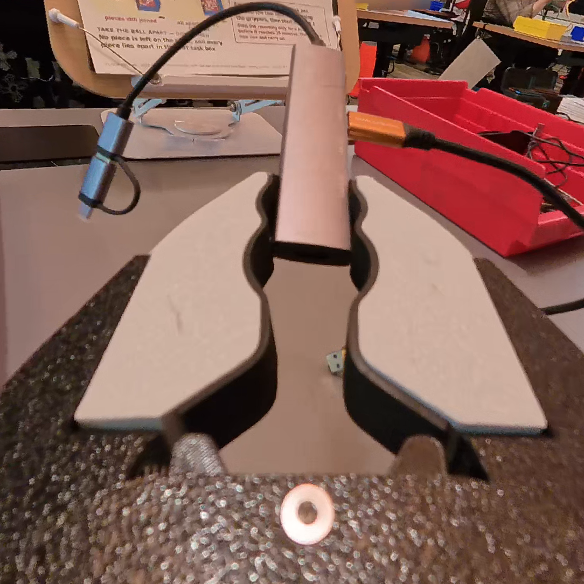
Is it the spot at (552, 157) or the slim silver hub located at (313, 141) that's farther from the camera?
Ranking the spot at (552, 157) and the slim silver hub located at (313, 141) by depth, the farther comes out as the spot at (552, 157).

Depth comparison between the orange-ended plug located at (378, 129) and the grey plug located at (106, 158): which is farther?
Between the orange-ended plug located at (378, 129) and the grey plug located at (106, 158), the more distant from the lens is the grey plug.

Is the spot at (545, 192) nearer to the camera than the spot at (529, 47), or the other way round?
Of the spot at (529, 47) and the spot at (545, 192), the shallower in depth is the spot at (545, 192).

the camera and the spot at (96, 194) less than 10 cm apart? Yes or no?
No.

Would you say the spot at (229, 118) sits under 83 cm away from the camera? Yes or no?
Yes.

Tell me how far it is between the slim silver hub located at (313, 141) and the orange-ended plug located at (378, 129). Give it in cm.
The orange-ended plug located at (378, 129) lies at a distance from the slim silver hub located at (313, 141) of about 2.9 cm.

